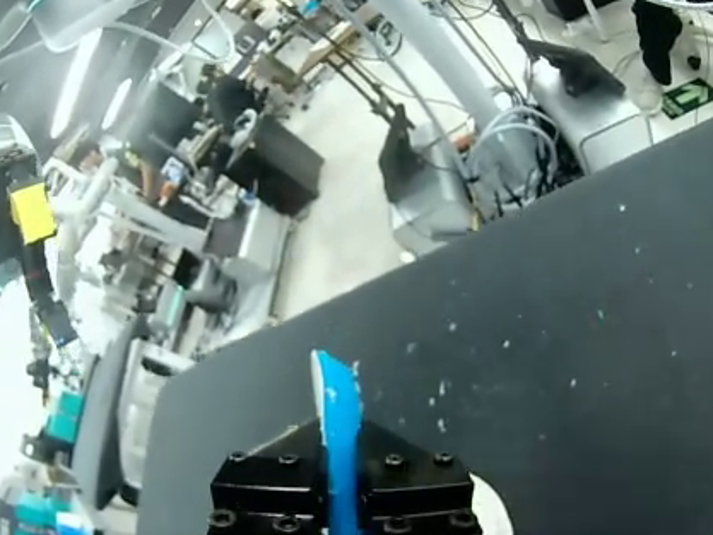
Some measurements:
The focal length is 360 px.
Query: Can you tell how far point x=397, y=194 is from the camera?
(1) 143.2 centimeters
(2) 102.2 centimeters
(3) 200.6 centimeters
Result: 2
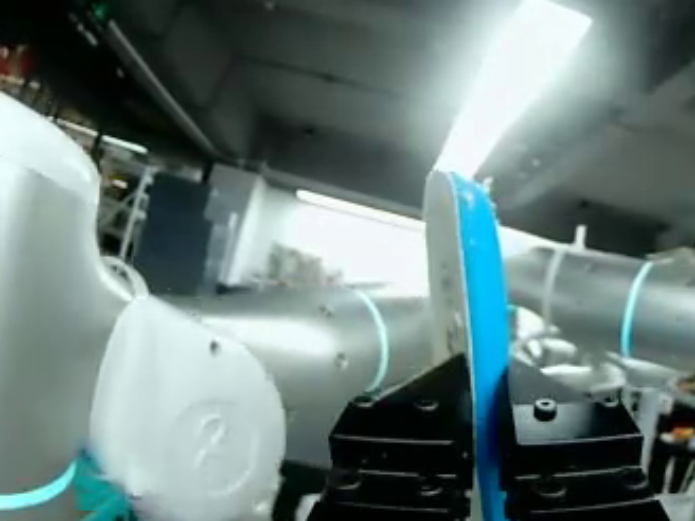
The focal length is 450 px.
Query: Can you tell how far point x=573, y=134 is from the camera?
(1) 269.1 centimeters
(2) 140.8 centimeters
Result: 1
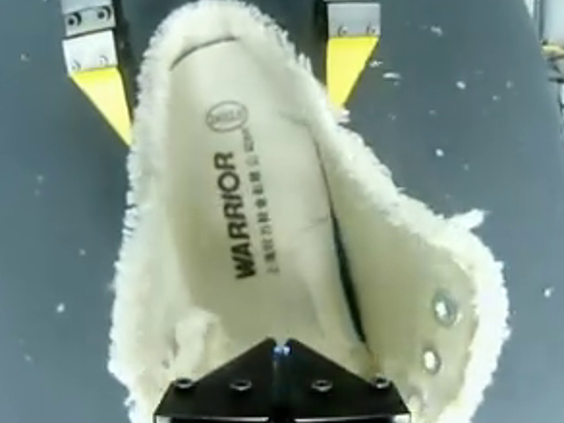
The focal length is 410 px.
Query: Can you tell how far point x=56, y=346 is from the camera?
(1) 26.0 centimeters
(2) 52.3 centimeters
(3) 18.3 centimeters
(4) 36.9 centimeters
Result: 3
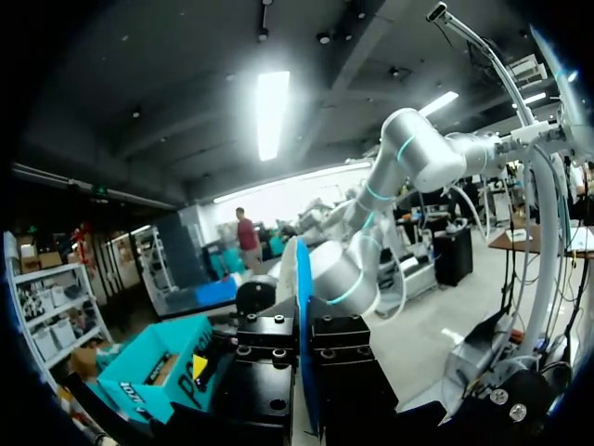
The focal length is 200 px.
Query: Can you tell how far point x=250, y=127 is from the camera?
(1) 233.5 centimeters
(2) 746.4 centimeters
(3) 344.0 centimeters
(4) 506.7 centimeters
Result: 3
